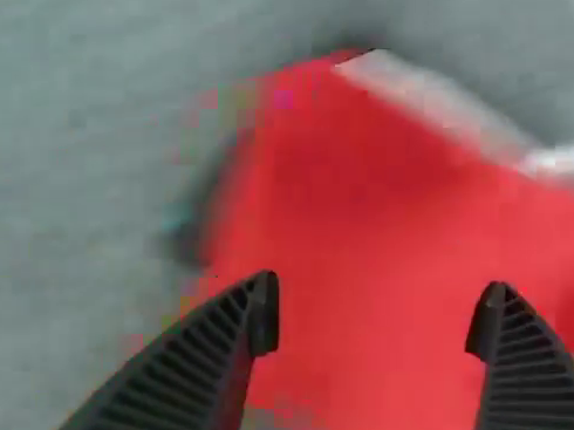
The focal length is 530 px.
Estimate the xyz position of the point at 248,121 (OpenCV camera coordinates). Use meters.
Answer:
(-0.020, -0.050, 0.284)

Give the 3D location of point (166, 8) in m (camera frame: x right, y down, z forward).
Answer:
(-0.064, -0.111, 0.287)

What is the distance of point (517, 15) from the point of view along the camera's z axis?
30.3cm

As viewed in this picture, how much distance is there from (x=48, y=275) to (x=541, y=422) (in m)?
0.24

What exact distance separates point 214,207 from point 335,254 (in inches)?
2.64

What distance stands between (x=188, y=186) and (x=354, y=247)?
9.2cm

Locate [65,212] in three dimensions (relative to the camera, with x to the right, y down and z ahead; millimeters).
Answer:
(-110, -1, 271)

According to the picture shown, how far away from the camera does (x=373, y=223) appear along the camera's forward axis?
0.895 ft

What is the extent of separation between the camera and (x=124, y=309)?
0.27 metres

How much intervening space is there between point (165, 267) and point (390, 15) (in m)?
0.19

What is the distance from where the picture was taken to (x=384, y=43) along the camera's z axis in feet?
0.97

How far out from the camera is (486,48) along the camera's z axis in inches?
11.79

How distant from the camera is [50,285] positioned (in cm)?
26.6

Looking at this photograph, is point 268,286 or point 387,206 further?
point 387,206

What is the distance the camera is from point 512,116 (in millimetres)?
296

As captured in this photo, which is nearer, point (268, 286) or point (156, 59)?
point (268, 286)

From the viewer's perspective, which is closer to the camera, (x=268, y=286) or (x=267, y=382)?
(x=268, y=286)

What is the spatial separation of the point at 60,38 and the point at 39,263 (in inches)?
4.55

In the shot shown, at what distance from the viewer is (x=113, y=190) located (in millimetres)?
274

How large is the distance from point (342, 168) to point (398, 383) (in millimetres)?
114

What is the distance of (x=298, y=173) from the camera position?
27.0 centimetres
